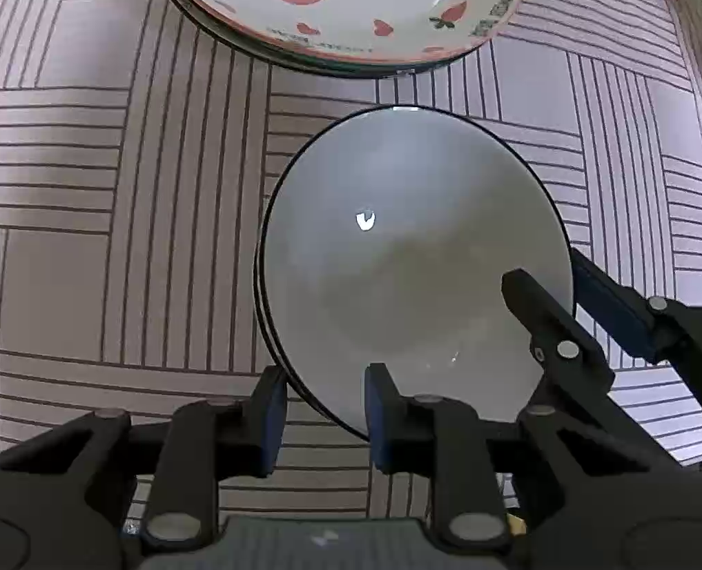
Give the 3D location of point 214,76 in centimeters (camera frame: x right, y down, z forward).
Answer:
(-6.9, -10.6, 24.3)

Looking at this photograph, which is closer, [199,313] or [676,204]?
[199,313]

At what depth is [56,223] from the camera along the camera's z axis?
0.717ft

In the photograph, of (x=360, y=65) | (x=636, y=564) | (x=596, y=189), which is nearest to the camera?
(x=636, y=564)

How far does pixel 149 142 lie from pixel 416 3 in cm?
15.6

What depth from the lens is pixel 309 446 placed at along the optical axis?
233mm

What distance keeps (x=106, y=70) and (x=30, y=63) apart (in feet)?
0.157

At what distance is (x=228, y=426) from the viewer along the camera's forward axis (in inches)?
3.77

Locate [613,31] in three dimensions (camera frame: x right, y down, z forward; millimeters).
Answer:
(191, -178, 303)

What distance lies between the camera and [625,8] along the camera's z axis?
1.020ft

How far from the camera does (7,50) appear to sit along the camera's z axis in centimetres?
22.0

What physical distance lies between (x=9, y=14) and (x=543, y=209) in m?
0.301

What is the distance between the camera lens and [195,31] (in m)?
0.244

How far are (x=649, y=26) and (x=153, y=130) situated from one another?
0.361 meters

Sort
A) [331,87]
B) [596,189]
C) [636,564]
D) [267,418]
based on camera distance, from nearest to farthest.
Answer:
[636,564] < [267,418] < [331,87] < [596,189]

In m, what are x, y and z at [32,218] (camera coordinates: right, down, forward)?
(-0.154, -0.031, 0.215)

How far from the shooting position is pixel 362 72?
22.1 centimetres

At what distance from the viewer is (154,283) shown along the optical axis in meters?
0.227

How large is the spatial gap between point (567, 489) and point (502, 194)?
0.130 m

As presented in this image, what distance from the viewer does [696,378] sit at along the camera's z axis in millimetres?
148

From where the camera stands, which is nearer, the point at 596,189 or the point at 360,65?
the point at 360,65

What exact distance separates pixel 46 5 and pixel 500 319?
290 mm

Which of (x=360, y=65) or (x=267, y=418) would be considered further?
(x=360, y=65)
